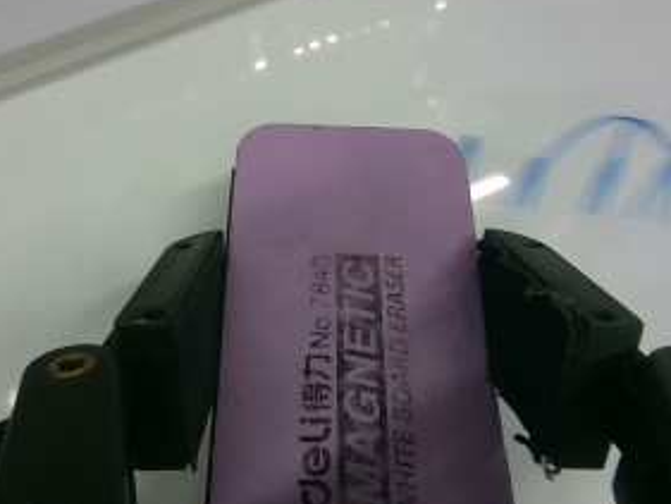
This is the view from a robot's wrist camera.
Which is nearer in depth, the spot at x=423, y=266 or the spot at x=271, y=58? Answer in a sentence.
In the comparison between the spot at x=423, y=266 and the spot at x=271, y=58, the closer to the camera is the spot at x=423, y=266.
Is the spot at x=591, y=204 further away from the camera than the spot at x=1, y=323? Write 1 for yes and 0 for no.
1
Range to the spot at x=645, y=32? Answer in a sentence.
From the lens, the spot at x=645, y=32 is about 6.8 in away.
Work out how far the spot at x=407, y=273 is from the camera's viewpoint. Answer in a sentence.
The range from the camera to the spot at x=407, y=273 is 3.6 in.
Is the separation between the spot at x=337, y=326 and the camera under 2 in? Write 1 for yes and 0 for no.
0
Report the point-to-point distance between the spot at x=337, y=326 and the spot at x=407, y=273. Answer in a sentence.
The vector from the spot at x=337, y=326 to the spot at x=407, y=273 has a length of 0.6 in.
